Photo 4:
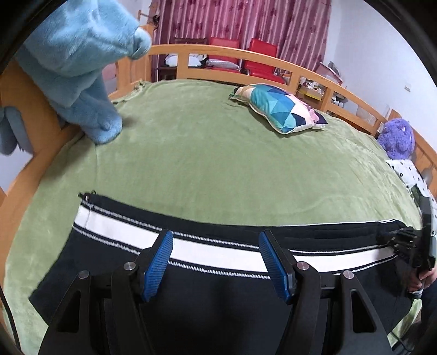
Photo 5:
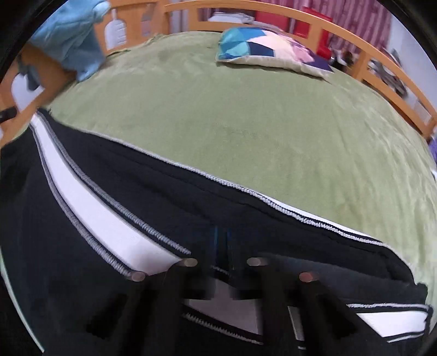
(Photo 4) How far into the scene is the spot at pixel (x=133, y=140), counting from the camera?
38 centimeters
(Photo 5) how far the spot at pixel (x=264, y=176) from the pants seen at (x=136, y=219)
13 centimeters
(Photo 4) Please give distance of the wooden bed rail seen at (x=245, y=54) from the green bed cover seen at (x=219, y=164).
76 centimeters
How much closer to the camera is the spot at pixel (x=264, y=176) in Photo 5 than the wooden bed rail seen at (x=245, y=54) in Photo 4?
50 centimeters
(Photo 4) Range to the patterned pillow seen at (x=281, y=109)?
49 centimeters
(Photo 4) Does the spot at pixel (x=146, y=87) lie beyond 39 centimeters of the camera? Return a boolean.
True
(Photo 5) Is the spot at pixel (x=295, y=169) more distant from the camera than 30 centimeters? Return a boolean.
False
